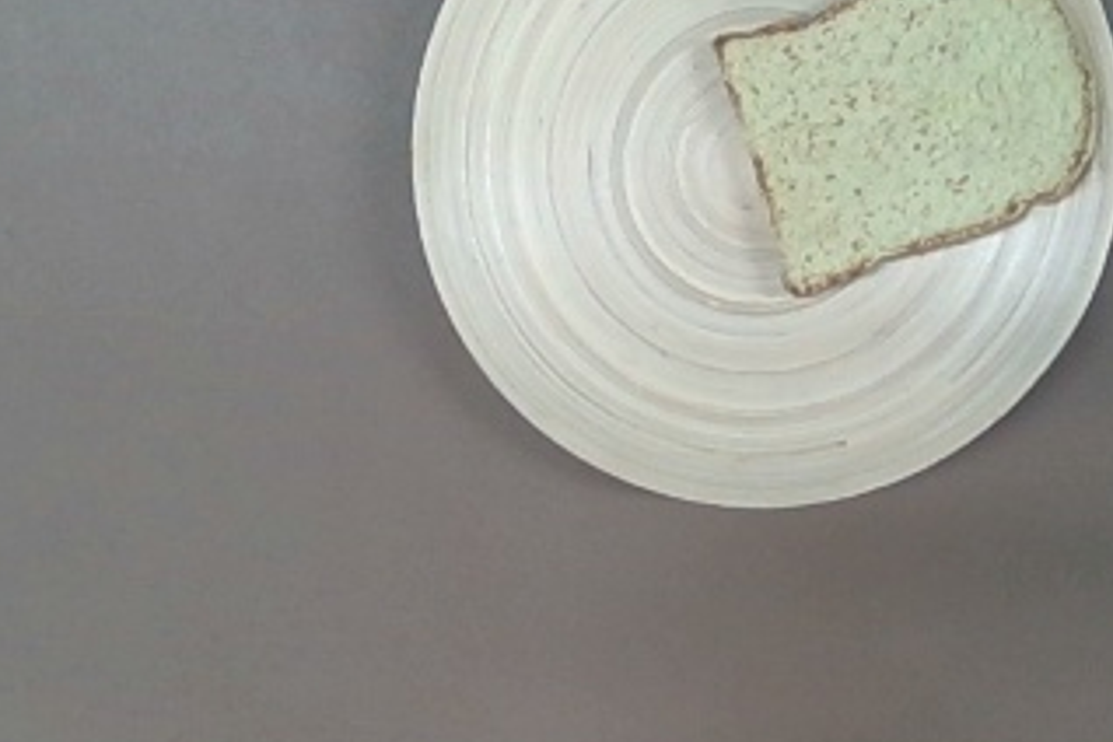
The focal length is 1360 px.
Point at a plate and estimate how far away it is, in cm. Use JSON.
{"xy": [596, 232], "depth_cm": 61.1}
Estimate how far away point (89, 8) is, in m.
0.614
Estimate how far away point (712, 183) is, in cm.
60.8
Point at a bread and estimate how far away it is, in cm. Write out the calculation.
Position in the image: (918, 110)
Edge pixels: (759, 168), (1087, 59)
Apparent span = √((1087 - 759)² + (168 - 59)²) = 346 px
True span ≈ 13.9 cm
Depth = focal length × true span / apparent span = 1360 × 13.9 / 346 = 54.6 cm
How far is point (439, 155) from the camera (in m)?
0.584
